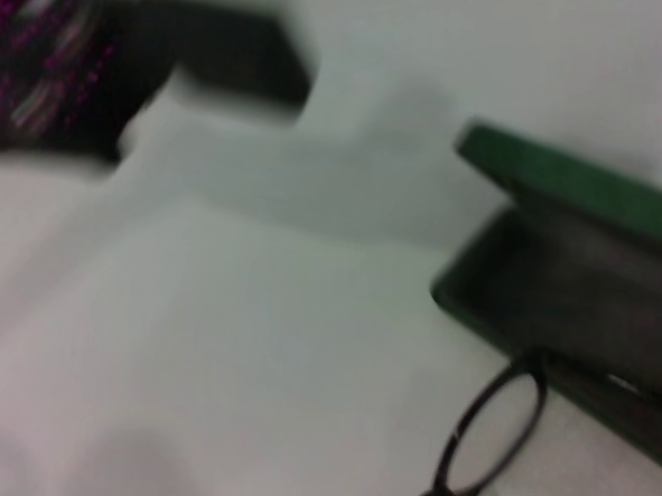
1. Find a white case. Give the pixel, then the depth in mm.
no white case in this image
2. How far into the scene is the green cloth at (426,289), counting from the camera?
no green cloth visible
3. Is the table at (359,387) less than 200 millimetres out from the lens?
nope
